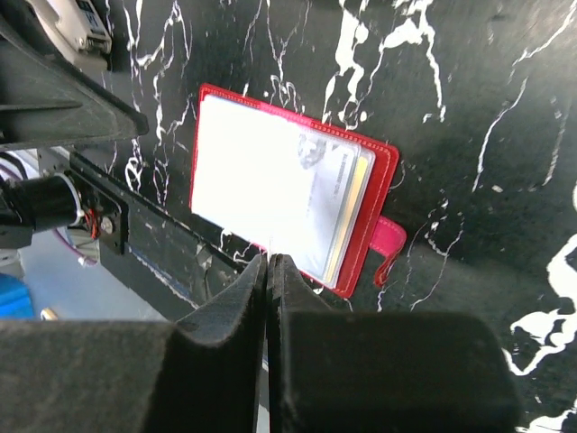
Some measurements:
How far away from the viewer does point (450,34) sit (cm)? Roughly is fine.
17 centimeters
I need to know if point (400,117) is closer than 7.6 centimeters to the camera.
no
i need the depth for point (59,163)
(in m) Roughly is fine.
0.45 meters
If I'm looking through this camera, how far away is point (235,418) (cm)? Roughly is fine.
7 centimeters
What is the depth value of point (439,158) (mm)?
184 millimeters
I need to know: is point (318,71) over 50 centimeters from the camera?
no
